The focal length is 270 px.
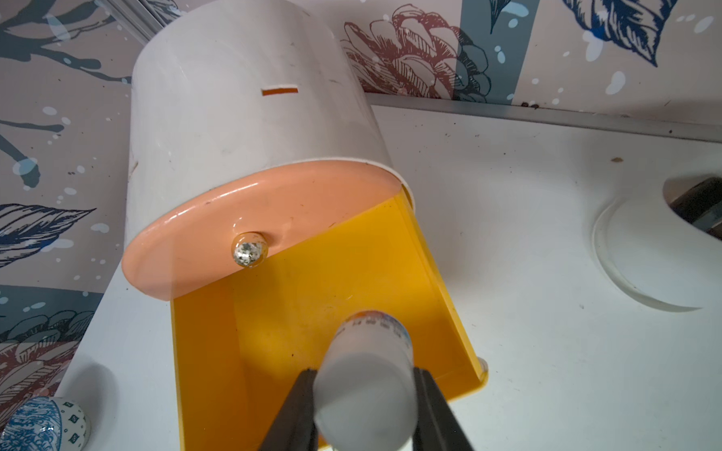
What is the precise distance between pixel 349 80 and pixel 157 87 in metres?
0.138

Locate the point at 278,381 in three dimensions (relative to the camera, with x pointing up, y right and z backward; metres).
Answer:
(-0.142, -0.080, -0.263)

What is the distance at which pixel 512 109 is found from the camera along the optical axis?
0.408 meters

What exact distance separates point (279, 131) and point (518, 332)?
32.0 centimetres

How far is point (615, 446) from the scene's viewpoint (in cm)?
26.1

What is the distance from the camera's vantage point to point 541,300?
312 mm

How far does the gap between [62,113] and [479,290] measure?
2.220 ft

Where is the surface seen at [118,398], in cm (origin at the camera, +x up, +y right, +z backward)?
(-24.7, -37.1, -41.5)

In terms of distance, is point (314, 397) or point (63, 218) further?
point (63, 218)

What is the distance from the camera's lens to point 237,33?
196mm

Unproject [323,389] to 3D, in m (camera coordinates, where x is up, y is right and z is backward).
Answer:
(-0.049, -0.012, -0.086)

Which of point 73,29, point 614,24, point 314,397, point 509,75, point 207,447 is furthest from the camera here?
point 73,29

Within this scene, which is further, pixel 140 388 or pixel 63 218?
pixel 63 218

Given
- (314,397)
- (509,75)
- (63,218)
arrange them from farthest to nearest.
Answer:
(63,218) > (509,75) > (314,397)

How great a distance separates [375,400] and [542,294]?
1.018ft

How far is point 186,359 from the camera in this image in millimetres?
221

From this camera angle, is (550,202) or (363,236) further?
(550,202)

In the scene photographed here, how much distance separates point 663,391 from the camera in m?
0.263

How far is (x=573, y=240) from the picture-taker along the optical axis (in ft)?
1.056

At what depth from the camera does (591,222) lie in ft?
1.059

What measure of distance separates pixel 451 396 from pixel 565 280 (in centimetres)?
23.8

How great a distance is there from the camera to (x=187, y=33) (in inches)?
8.04

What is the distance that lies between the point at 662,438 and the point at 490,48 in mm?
444
